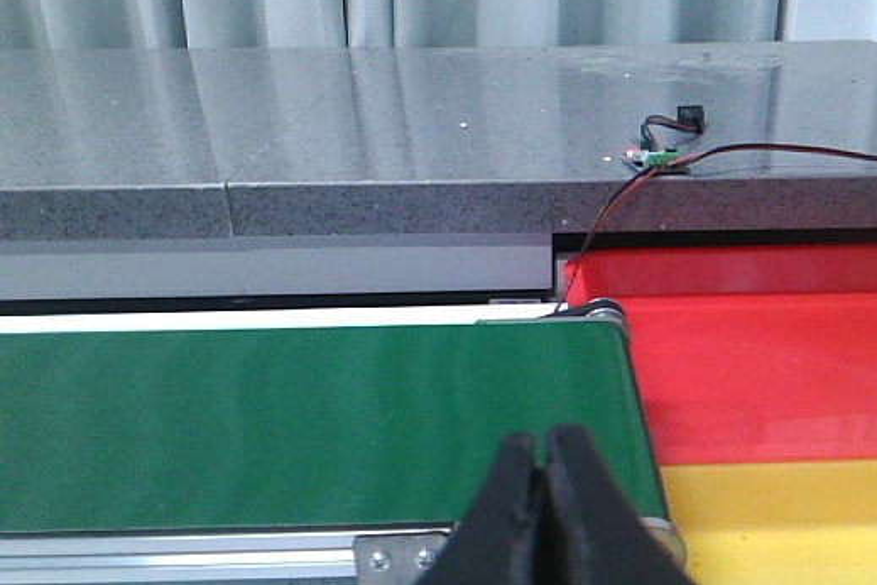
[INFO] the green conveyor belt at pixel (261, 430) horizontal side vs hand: Left.
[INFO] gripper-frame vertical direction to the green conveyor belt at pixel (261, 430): Down.
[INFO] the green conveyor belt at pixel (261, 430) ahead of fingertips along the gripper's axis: 202 millimetres.
